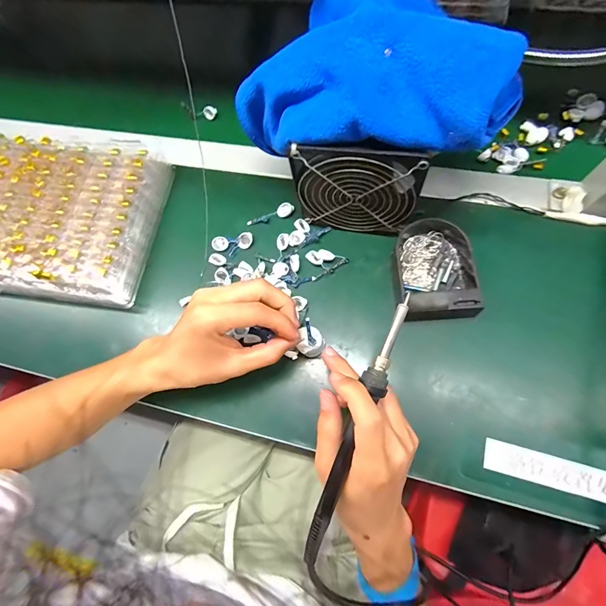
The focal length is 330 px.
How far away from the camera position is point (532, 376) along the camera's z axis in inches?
13.28

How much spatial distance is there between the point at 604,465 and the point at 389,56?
0.381 meters

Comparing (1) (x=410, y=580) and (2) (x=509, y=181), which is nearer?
(1) (x=410, y=580)

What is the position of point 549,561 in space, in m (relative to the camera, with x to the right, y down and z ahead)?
(0.328, 0.343, 0.433)

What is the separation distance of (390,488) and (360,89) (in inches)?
11.46

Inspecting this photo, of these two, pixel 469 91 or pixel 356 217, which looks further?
pixel 356 217

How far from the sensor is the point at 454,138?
243 millimetres

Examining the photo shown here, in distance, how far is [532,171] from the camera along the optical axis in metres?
0.384

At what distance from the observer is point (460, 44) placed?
0.214m

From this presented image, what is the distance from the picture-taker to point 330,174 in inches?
11.60

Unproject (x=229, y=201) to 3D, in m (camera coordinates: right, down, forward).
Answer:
(-0.096, -0.132, 0.423)

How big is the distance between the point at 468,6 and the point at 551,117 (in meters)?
0.203

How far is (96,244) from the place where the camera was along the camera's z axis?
1.192ft

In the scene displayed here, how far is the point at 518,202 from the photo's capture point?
1.180 feet

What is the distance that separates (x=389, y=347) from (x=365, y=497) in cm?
11.0

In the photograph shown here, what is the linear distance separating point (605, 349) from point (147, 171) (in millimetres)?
519

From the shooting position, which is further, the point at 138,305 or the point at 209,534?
the point at 209,534

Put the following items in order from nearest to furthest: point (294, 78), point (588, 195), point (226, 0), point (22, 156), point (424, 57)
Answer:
point (424, 57) < point (294, 78) < point (588, 195) < point (22, 156) < point (226, 0)

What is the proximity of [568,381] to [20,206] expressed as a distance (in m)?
0.637

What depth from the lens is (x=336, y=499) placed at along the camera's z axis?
242 mm

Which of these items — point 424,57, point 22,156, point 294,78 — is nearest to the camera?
point 424,57

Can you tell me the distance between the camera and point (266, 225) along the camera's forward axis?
389 mm

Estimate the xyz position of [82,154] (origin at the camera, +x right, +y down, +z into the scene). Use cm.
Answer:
(-28.1, -18.9, 41.5)
